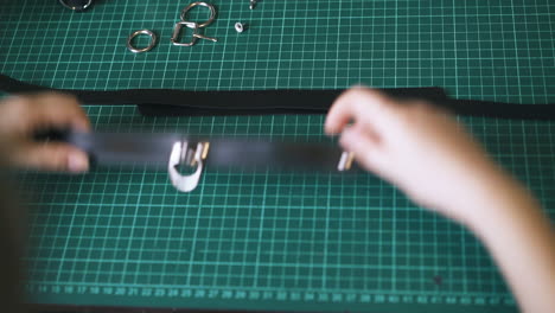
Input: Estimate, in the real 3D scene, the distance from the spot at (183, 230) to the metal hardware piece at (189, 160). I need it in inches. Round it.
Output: 2
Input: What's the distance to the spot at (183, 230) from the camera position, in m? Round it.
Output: 0.67
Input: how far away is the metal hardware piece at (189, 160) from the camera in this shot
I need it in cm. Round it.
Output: 68
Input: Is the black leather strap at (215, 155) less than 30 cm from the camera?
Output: no
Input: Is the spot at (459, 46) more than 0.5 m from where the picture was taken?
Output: yes
